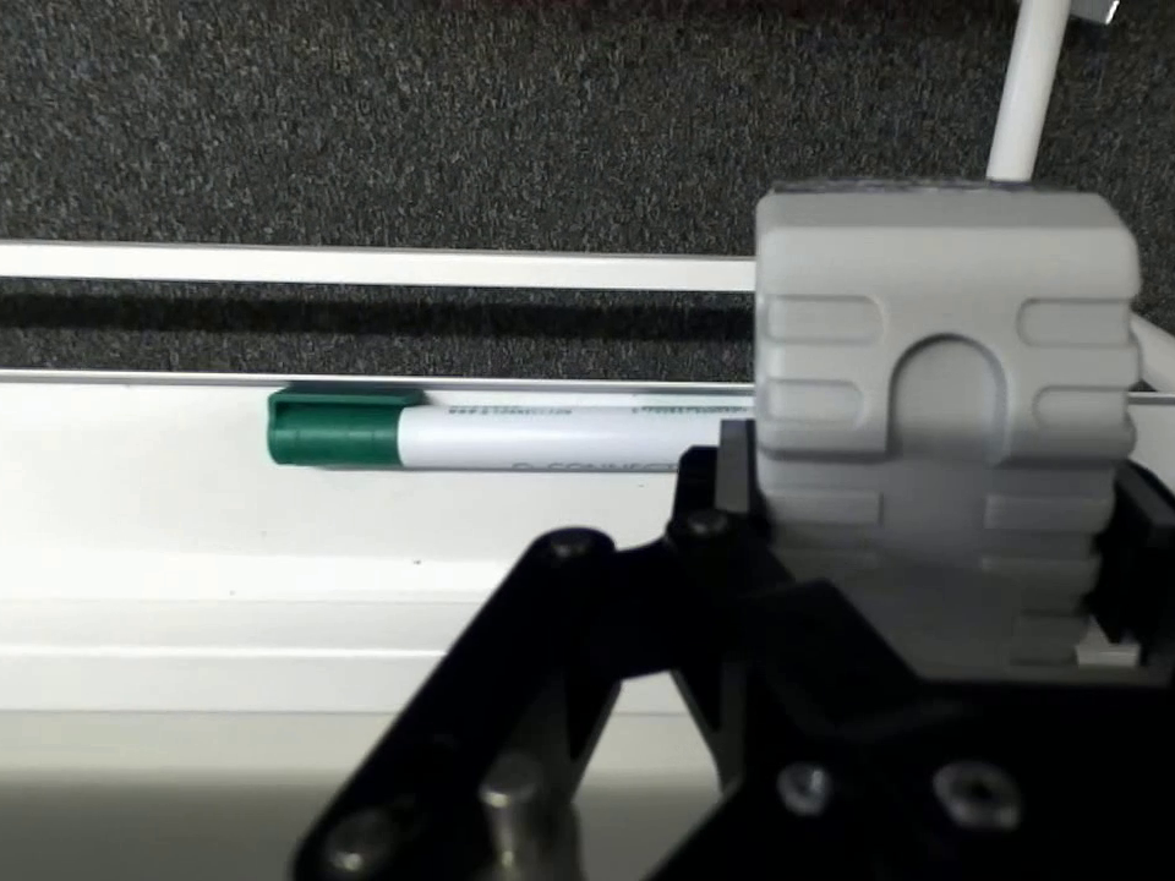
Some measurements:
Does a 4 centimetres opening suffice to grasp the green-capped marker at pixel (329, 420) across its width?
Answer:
yes
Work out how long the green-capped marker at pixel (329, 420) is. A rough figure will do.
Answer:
3 centimetres
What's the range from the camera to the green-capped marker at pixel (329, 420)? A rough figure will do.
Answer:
24 centimetres
